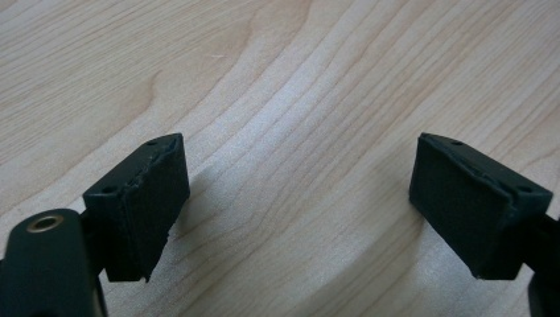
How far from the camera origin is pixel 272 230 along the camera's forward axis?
0.10 meters

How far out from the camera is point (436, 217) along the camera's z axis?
0.08 m

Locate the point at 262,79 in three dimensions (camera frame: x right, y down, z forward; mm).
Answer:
(-8, -33, 122)

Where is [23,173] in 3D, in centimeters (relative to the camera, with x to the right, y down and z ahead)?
(-9.4, 0.5, 10.4)

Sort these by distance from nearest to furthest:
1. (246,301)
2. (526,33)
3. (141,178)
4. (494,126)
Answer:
(141,178)
(246,301)
(494,126)
(526,33)

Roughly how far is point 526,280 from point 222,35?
0.14 m

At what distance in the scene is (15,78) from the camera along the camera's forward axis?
120 mm

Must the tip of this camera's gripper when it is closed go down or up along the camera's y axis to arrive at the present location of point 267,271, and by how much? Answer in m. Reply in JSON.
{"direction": "down", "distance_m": 0.035}

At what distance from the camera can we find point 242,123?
0.11m

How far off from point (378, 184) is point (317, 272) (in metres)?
0.04

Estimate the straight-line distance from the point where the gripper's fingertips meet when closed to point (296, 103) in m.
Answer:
0.03

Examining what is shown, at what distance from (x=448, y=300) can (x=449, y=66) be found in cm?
9.5

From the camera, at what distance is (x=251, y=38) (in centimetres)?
13.1

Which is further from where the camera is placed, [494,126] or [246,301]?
[494,126]

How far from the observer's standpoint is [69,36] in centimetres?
13.0

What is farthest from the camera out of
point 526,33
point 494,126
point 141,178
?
point 526,33

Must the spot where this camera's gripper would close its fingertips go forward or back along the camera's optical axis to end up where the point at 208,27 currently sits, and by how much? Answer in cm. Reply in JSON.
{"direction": "forward", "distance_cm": 2.2}

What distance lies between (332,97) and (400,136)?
0.03 metres

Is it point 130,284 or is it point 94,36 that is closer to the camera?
point 130,284

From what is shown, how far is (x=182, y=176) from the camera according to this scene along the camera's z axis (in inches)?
3.42

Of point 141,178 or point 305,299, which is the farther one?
point 305,299

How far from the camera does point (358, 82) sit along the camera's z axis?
0.398ft

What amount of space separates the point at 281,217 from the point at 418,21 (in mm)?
114

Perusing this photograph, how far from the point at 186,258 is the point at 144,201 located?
0.122ft

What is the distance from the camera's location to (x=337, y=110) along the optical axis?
4.56 inches

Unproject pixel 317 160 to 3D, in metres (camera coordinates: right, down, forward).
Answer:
(0.014, 0.001, 0.107)

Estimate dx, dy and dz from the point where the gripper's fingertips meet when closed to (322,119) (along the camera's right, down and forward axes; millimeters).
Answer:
(7, -17, 2)
